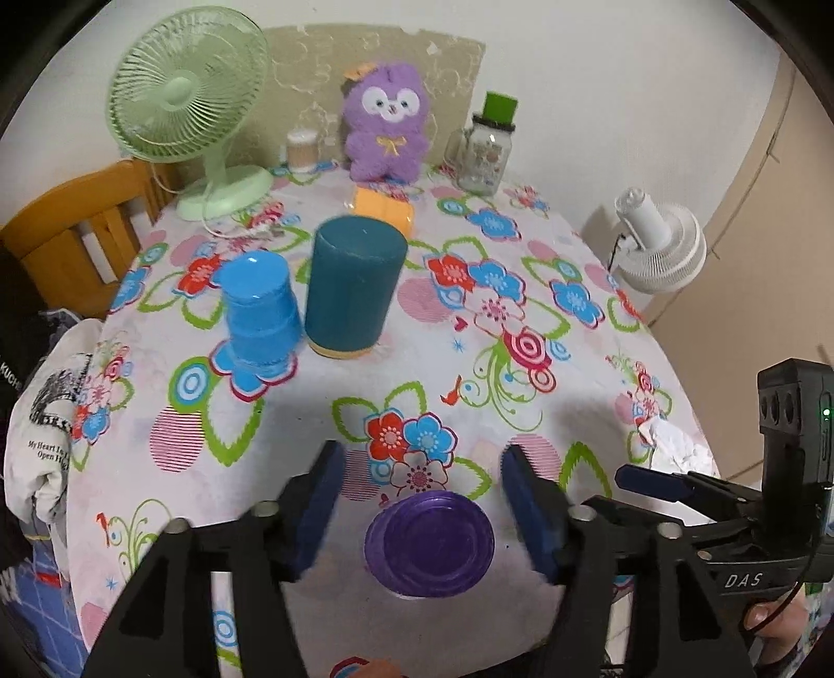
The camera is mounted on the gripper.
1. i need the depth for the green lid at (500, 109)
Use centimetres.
~36.6 cm.
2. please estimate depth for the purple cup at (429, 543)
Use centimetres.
~12.8 cm.
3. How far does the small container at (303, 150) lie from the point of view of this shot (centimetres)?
~43.1 cm.
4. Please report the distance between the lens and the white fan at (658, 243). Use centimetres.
~59.1 cm.
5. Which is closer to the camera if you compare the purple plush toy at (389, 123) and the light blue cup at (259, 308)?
The light blue cup.
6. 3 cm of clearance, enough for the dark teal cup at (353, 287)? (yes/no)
No.
